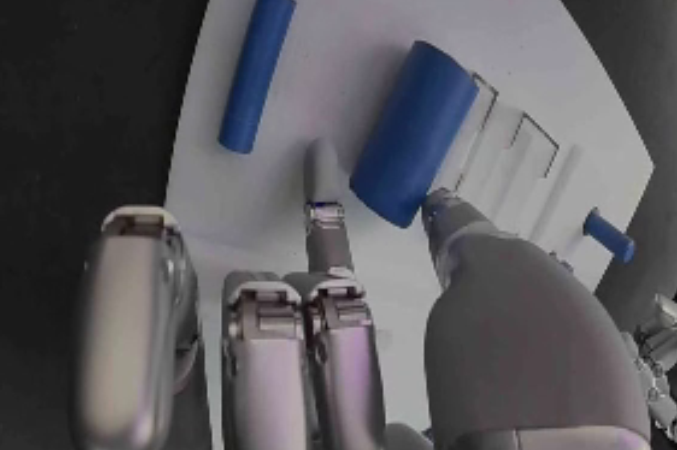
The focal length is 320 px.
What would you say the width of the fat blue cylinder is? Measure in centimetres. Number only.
3.1

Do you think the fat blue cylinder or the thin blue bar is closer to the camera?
thin blue bar

